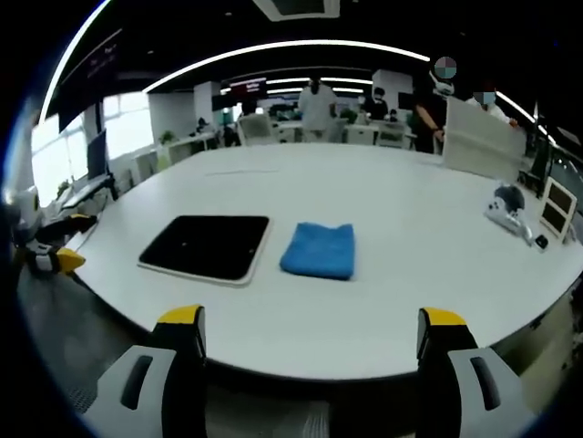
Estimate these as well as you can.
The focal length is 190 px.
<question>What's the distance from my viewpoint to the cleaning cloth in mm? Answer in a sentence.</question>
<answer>The image puts the cleaning cloth at a depth of 266 millimetres.</answer>
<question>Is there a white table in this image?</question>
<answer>yep</answer>
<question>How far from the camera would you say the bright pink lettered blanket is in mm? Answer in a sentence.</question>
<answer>I can't answer that: there isn't a bright pink lettered blanket in the photo.</answer>
